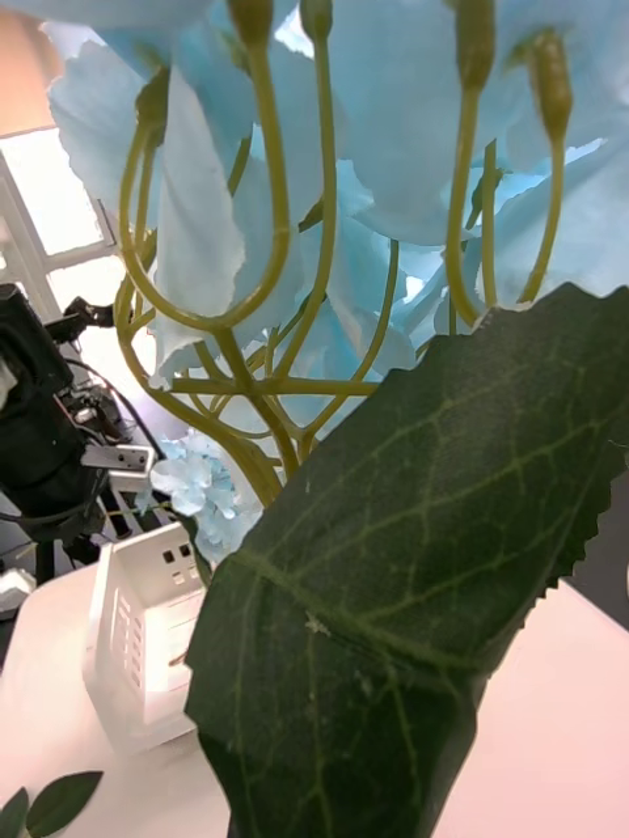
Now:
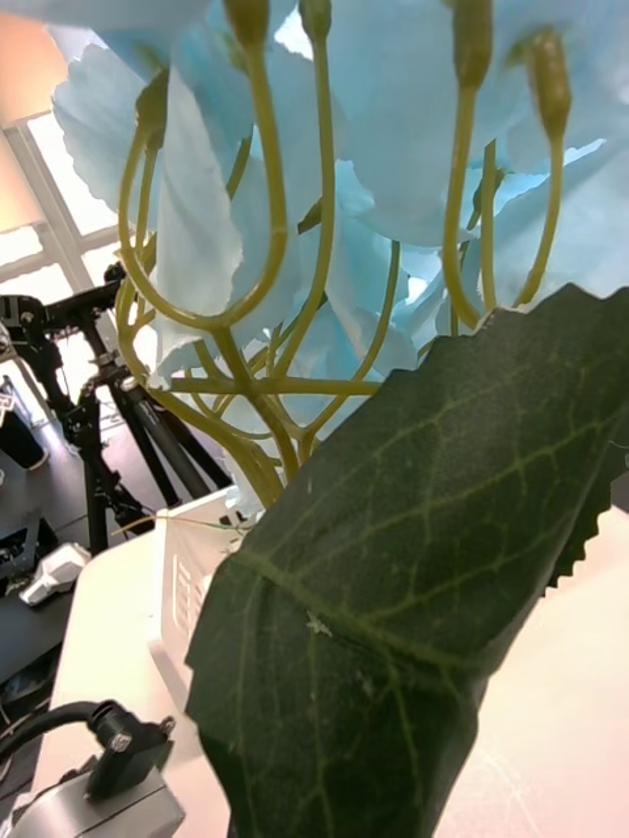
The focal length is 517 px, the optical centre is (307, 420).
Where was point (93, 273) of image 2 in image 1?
[59, 295]
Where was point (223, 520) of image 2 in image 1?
[166, 555]
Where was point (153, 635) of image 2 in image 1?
[90, 668]
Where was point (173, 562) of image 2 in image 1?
[114, 594]
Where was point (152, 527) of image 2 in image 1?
[97, 558]
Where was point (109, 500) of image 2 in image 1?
[60, 530]
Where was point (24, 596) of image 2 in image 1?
out of view
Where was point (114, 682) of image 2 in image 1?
[49, 714]
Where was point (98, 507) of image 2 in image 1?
[47, 537]
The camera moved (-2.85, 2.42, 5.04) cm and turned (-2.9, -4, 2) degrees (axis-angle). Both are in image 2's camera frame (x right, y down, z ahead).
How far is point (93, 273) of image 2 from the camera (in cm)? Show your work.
Same point in image 1: (59, 295)
Lens distortion: small
Corrected for the turn = (59, 295) rotated by (2.9, 4, -2) degrees = (95, 279)
Disparity in y = 279 - 273 = 6 px, too small to triangulate
Estimated depth ≈ 429.0 cm
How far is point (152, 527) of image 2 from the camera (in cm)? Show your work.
Same point in image 1: (97, 558)
Lens distortion: small
Corrected for the turn = (97, 558) rotated by (2.9, 4, -2) degrees = (144, 534)
Disparity in x = 144 - 152 = -8 px, too small to triangulate
Estimated depth ≈ 111.0 cm
